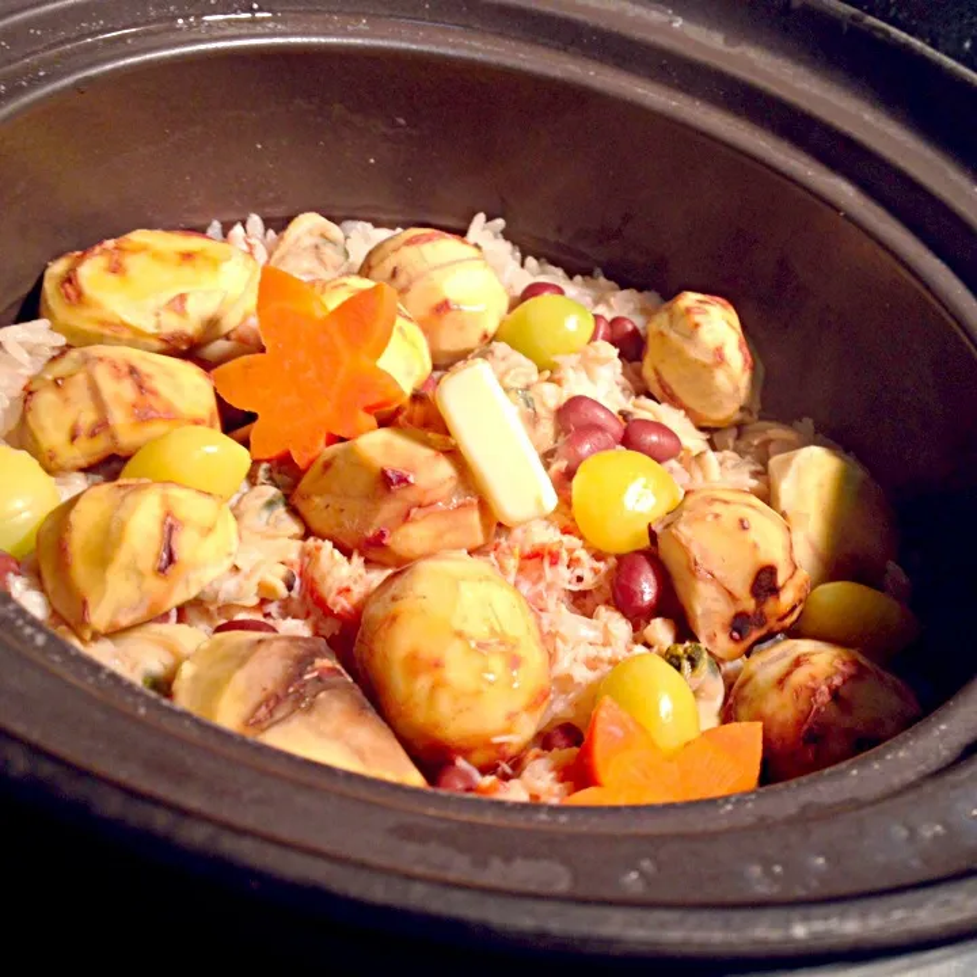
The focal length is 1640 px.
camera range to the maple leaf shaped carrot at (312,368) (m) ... 0.25
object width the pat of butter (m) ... 0.01
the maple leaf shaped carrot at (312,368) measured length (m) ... 0.03
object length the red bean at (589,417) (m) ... 0.01
